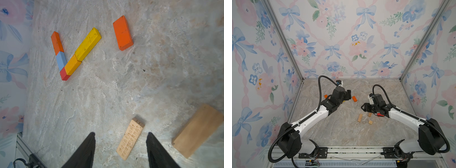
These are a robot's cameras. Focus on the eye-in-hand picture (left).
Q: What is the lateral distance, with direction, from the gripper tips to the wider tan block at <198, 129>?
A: 107 mm right
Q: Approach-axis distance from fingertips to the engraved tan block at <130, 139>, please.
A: about 54 mm
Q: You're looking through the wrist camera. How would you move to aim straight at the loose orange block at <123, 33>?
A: 1 mm right and 88 mm up
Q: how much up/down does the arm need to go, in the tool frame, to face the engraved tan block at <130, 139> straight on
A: 81 mm down
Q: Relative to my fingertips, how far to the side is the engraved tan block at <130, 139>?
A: 15 mm right
